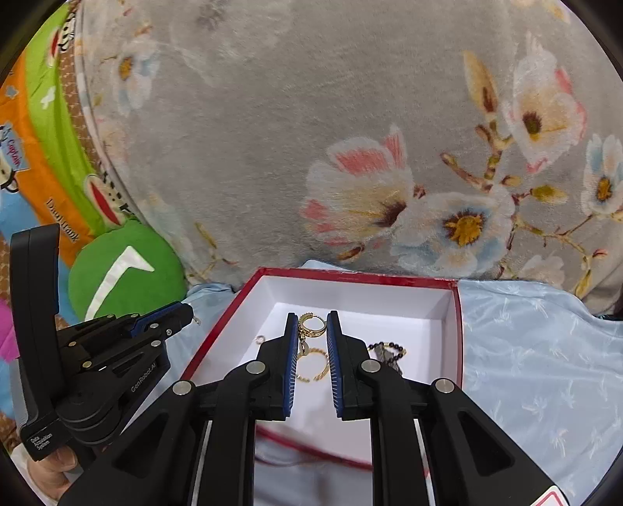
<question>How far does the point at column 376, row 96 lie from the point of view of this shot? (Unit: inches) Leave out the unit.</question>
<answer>9.0</answer>
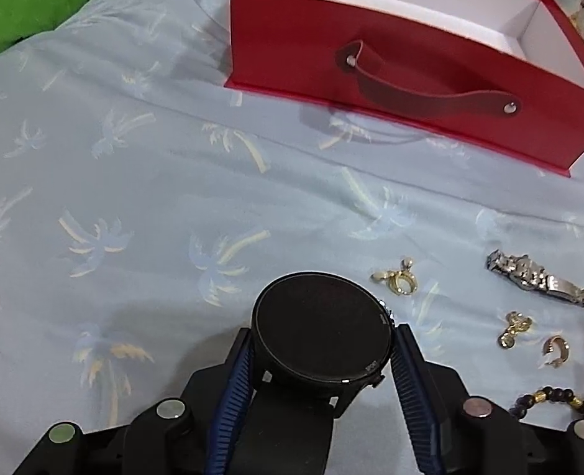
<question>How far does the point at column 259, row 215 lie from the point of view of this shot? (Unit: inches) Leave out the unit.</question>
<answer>8.6</answer>
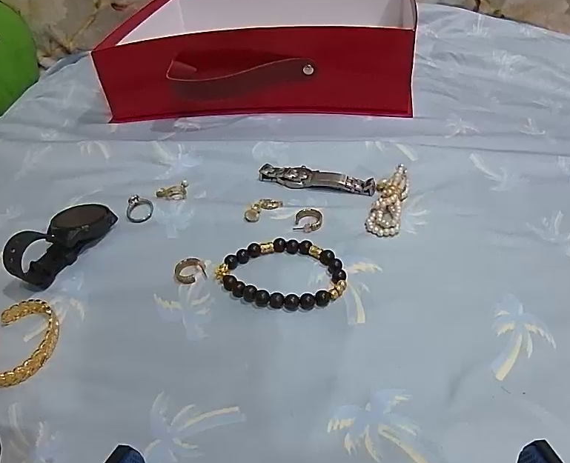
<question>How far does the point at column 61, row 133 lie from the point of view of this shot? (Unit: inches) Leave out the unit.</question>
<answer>19.1</answer>
